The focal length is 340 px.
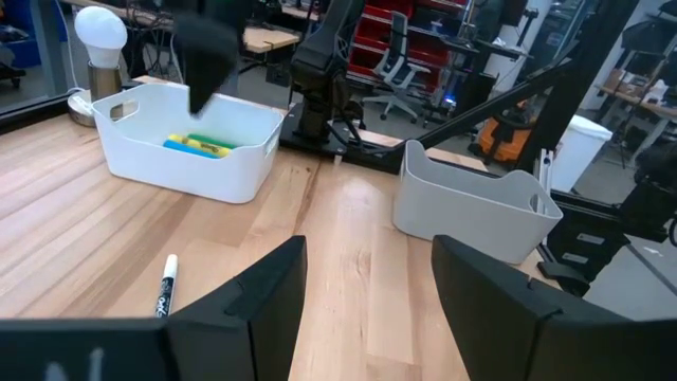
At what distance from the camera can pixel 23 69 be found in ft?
8.334

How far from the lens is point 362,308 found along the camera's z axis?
323 mm

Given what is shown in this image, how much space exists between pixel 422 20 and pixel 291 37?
6.532 feet

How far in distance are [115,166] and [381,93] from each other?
145.61 inches

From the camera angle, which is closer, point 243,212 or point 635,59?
point 243,212

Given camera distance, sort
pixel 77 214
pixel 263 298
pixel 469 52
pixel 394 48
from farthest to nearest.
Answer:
1. pixel 394 48
2. pixel 469 52
3. pixel 77 214
4. pixel 263 298

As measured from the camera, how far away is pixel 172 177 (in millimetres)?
399

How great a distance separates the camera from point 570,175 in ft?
9.543

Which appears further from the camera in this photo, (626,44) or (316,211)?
(626,44)

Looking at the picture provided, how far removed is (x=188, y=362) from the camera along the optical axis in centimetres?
4.0

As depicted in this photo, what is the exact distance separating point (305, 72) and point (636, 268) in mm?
2724

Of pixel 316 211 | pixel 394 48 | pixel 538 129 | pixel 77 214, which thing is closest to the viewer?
pixel 77 214

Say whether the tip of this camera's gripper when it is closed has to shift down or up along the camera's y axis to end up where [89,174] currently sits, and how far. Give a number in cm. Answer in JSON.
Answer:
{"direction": "up", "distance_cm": 4.3}

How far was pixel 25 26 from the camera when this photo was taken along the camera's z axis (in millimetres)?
2604

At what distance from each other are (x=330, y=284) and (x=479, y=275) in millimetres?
276

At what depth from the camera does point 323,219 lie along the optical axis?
43.4 centimetres

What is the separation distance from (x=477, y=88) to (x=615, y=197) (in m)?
1.566

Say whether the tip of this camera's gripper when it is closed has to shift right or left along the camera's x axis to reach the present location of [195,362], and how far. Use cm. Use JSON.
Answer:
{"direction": "left", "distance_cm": 2.8}

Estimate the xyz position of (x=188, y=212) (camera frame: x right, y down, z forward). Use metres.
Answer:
(-0.172, 0.021, 0.386)

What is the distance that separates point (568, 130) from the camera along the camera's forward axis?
2.763 m

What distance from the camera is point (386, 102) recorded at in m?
3.906

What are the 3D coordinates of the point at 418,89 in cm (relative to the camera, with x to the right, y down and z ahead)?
(83.5, -113.4, 371.5)

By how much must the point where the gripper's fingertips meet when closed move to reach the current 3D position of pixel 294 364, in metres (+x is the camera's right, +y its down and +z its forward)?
(-0.046, 0.111, 0.151)

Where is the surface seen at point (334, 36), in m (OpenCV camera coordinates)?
(-0.010, -0.229, 0.497)

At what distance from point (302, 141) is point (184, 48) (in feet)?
0.968

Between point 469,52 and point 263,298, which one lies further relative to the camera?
point 469,52

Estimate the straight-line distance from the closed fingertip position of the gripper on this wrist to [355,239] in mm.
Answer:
304
